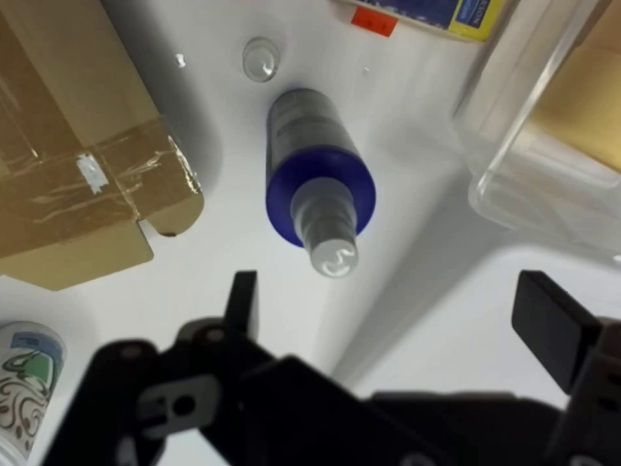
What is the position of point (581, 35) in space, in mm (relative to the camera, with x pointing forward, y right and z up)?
(314, 175, 128)

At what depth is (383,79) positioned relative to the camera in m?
0.326

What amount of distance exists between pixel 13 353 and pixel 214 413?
12.17 inches

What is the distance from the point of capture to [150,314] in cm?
39.9

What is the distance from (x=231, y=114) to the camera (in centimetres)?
32.6

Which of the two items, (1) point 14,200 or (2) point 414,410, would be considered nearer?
(2) point 414,410

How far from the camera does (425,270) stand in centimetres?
35.5

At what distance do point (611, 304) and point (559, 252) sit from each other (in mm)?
53

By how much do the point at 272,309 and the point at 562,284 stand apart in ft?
0.739

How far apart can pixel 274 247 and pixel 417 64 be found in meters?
0.171

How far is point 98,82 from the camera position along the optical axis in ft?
0.838

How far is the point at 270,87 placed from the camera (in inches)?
12.65

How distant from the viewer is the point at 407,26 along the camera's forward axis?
311 mm

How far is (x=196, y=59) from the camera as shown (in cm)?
30.8

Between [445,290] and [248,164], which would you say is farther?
[248,164]

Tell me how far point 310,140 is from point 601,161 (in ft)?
0.603

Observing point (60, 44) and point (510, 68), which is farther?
point (510, 68)

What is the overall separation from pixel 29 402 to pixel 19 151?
0.584 ft

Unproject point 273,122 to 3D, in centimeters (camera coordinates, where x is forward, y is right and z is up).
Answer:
(29.4, -2.3, 6.9)

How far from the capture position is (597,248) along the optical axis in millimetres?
266

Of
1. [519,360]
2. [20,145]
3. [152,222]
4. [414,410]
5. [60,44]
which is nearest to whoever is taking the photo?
[414,410]

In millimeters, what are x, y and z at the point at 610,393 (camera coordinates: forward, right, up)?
(90, 55, -30)

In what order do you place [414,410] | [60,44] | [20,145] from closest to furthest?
1. [414,410]
2. [60,44]
3. [20,145]
